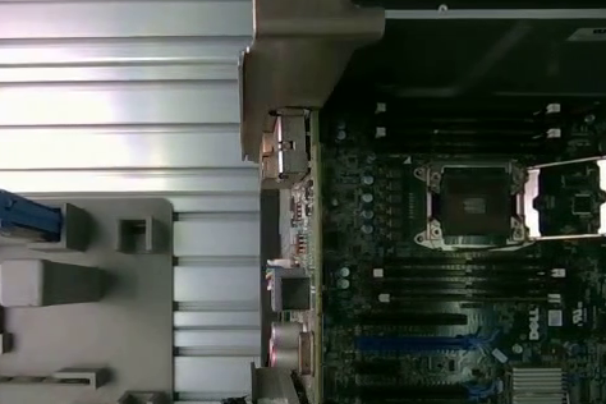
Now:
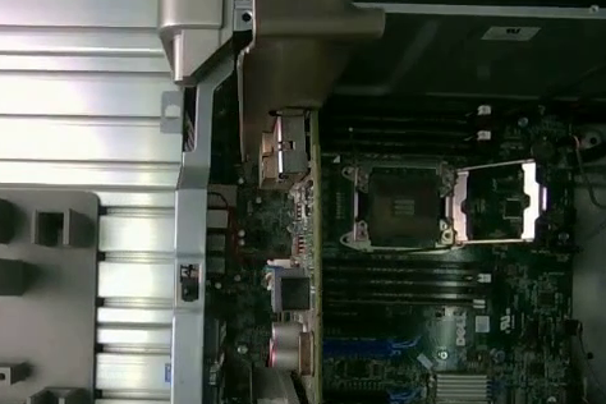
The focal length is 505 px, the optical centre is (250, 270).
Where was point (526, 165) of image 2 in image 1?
[601, 162]
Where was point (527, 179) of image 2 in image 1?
[603, 175]
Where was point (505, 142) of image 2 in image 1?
[572, 139]
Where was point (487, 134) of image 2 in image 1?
[557, 132]
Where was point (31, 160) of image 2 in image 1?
[104, 169]
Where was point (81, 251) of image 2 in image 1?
[157, 256]
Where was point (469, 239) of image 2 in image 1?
[542, 235]
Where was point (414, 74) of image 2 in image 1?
[489, 76]
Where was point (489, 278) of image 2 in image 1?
[563, 272]
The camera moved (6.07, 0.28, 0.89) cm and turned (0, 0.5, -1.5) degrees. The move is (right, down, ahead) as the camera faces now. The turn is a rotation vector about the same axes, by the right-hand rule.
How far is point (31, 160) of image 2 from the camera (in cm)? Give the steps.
Same point in image 1: (104, 169)
Lens distortion: small
Corrected for the turn = (104, 169) rotated by (0, -0.5, 1.5) degrees = (102, 165)
Shift in x = 102 - 31 = 71 px
Pixels from centre = 102 - 250 = -148 px
Depth = (focal length · move right - pixels from centre · move ahead) / shift = (505 · 6.07 - (-148) · 0.89) / 71 = (3065.35 - (-131.72)) / 71 = 3197.07 / 71 = 45.0 cm
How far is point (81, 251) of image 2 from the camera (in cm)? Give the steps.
Same point in image 1: (157, 256)
Lens distortion: small
Corrected for the turn = (157, 256) rotated by (0, -0.5, 1.5) degrees = (153, 253)
Shift in x = 153 - 81 = 72 px
Pixels from centre = 153 - 250 = -97 px
Depth = (focal length · move right - pixels from centre · move ahead) / shift = (505 · 6.07 - (-97) · 0.89) / 72 = (3065.35 - (-86.33)) / 72 = 3151.68 / 72 = 43.8 cm
